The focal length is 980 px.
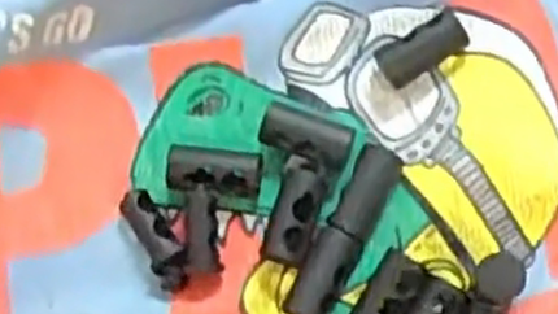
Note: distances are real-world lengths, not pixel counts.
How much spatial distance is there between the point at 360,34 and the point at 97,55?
2.10 inches

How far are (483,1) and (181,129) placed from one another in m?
0.07

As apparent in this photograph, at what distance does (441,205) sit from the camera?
7.42 inches

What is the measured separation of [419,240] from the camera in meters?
0.19

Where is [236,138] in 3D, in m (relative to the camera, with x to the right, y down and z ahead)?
(-0.008, -0.004, 0.200)

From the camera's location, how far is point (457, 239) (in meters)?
0.19

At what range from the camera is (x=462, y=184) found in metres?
0.19

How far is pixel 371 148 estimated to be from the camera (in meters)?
0.19

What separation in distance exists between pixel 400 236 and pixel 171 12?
0.216 feet

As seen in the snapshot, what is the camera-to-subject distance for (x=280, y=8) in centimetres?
20.1

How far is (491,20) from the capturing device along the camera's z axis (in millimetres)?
197

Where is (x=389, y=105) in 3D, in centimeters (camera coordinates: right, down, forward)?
(2.2, -1.0, 19.9)

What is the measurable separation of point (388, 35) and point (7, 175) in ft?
0.27

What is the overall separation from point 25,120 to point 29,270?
3.0 centimetres

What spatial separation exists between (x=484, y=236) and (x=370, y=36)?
0.05 m

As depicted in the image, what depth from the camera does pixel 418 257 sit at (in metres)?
0.19

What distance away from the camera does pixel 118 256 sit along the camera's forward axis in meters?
0.20

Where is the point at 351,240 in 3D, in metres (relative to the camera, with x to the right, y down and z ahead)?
(0.014, 0.016, 0.184)
